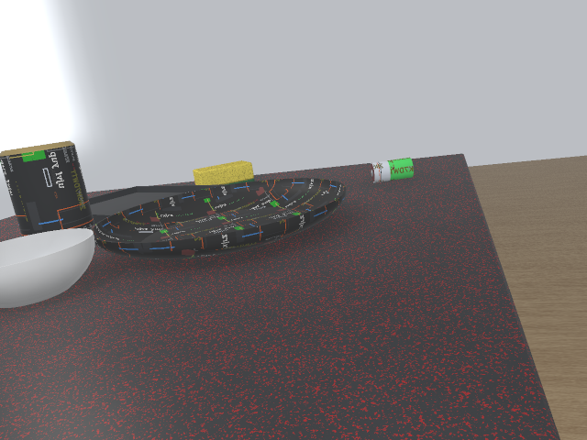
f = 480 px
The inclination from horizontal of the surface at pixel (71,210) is 90 deg.
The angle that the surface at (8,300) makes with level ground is 44 deg.
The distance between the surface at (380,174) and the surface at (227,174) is 10.4 inches.
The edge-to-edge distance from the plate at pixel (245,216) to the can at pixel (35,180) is 1.7 inches.
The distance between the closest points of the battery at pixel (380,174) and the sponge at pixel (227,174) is 8.7 inches.
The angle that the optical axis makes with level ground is 14 deg.
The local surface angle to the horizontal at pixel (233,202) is 25 deg.
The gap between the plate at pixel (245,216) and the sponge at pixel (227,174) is 6.5 inches.
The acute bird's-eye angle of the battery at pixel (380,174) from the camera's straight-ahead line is 89 deg.
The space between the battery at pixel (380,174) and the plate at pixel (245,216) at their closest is 4.1 inches.
